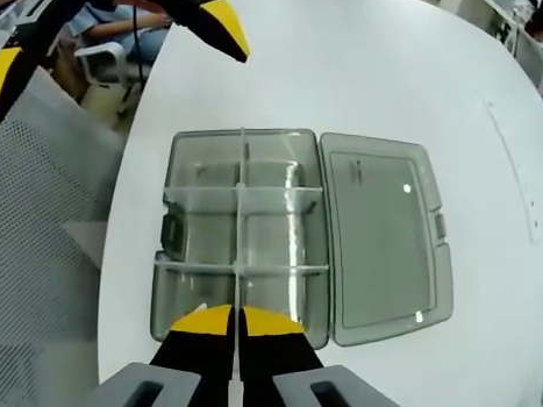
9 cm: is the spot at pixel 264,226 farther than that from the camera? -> yes
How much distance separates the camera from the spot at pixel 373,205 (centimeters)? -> 19.0 cm
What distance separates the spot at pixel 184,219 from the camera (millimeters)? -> 199 mm
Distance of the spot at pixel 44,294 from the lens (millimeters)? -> 139 mm
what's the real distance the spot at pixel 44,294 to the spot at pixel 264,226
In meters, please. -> 0.216 m
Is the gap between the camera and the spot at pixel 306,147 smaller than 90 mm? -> no
